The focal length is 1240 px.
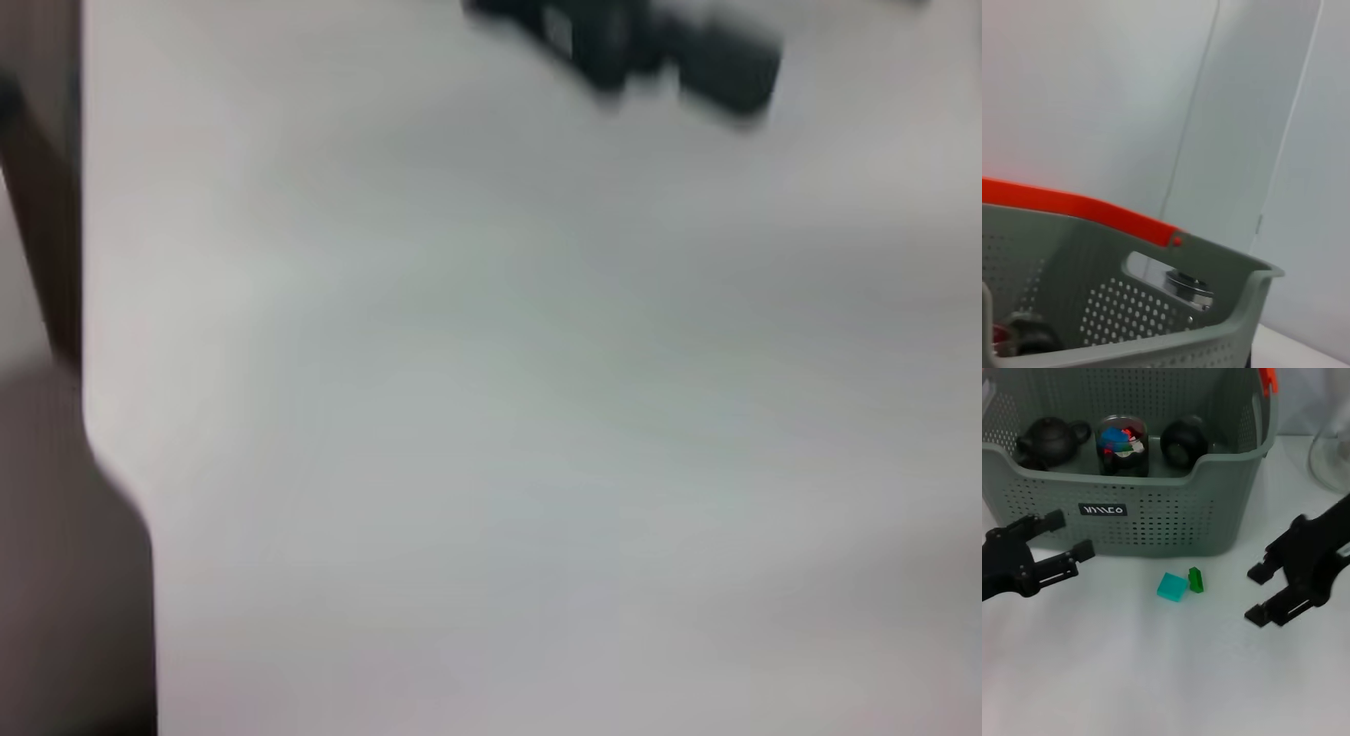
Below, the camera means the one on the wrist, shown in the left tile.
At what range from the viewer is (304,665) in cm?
38.6

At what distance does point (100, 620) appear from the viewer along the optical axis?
76.1cm

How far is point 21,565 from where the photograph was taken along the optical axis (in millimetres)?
699

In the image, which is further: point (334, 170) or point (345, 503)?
point (334, 170)

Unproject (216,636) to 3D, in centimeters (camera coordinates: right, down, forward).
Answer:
(-8.7, 8.5, 39.8)

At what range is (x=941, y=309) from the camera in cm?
40.9

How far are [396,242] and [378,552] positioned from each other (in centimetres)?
12.9

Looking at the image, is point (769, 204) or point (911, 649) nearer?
point (911, 649)

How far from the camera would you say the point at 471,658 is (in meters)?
0.375

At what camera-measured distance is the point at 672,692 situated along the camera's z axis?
1.173ft

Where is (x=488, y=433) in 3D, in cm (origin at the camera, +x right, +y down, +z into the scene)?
(-0.1, 2.2, 41.8)

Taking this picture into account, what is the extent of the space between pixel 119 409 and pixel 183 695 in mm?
117

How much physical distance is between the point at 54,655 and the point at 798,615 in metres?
0.556

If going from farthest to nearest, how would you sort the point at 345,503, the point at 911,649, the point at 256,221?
the point at 256,221
the point at 345,503
the point at 911,649

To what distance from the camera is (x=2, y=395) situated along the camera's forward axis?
610 millimetres

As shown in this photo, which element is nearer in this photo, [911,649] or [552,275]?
[911,649]

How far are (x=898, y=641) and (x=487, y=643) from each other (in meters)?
0.119

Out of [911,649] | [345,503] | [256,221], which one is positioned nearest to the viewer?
[911,649]

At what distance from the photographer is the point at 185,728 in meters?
0.383

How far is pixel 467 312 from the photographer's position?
0.448 metres

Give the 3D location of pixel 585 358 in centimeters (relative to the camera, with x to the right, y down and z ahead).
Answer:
(3.3, -0.4, 42.7)

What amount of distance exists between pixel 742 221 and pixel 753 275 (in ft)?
0.081

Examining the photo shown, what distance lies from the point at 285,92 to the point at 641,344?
0.210 meters
